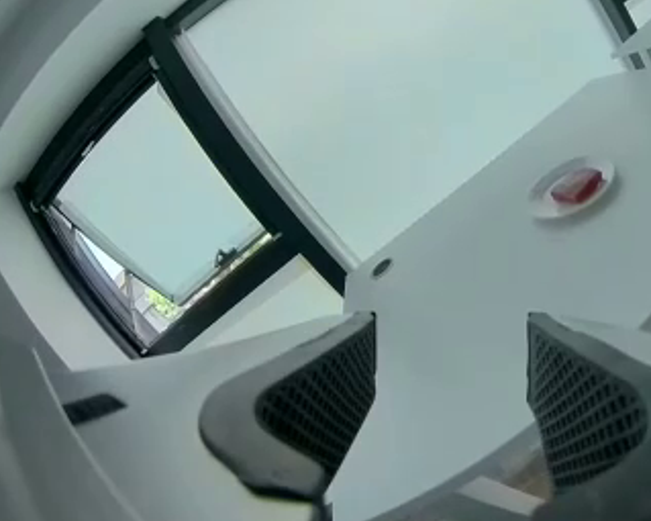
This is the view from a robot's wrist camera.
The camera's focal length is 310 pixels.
In this image, the depth of pixel (413, 413) is roughly thirty-three centimetres.
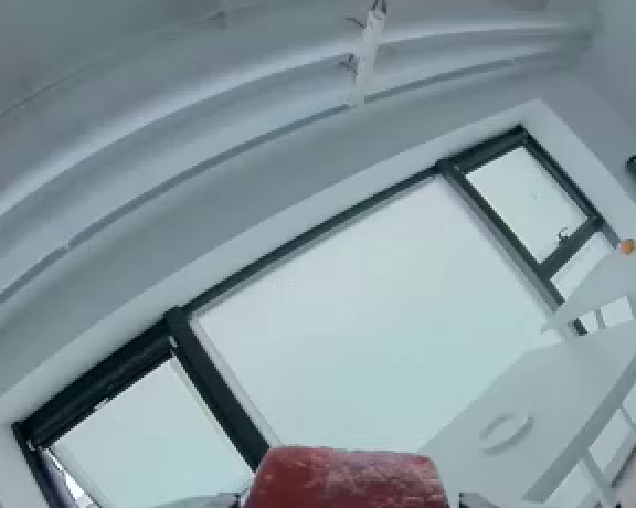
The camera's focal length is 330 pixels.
In this image, the depth of pixel (219, 381) is roughly one hundred twenty-five centimetres.
